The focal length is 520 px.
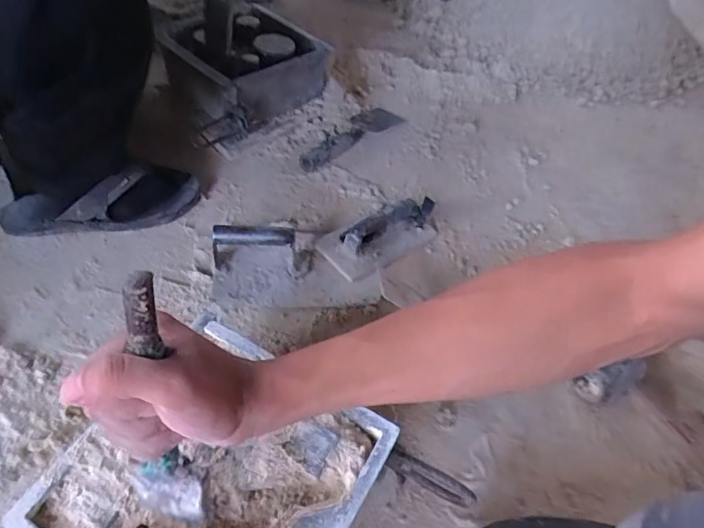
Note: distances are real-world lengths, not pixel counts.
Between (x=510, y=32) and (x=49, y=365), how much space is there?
112.9cm

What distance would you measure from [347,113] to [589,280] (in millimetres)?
735

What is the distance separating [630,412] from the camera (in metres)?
0.632

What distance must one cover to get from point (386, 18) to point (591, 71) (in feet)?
1.629

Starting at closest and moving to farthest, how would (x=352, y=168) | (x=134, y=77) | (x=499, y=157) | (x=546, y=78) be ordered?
(x=134, y=77) < (x=352, y=168) < (x=499, y=157) < (x=546, y=78)

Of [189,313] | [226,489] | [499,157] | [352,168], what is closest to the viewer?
[226,489]

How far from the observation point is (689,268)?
0.881 feet

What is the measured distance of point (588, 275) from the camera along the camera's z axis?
0.307 metres

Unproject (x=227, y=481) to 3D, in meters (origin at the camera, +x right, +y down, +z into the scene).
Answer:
(-0.100, 0.175, 0.419)

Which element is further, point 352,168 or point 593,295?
point 352,168

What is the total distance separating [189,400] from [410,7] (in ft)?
4.040

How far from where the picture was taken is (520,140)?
1015mm

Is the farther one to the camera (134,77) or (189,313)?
(189,313)

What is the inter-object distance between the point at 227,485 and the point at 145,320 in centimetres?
22.4

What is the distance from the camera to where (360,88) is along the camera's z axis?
3.456 ft

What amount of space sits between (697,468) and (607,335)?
1.414 feet

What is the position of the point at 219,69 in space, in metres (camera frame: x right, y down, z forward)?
(-0.208, -0.306, 0.820)

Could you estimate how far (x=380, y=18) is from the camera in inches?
50.02

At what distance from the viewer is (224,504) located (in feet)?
1.347

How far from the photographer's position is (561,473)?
1.924 ft

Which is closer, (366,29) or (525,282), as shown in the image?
(525,282)

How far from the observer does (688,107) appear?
1.211m

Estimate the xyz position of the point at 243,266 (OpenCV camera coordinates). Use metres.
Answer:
(-0.148, 0.004, 0.712)
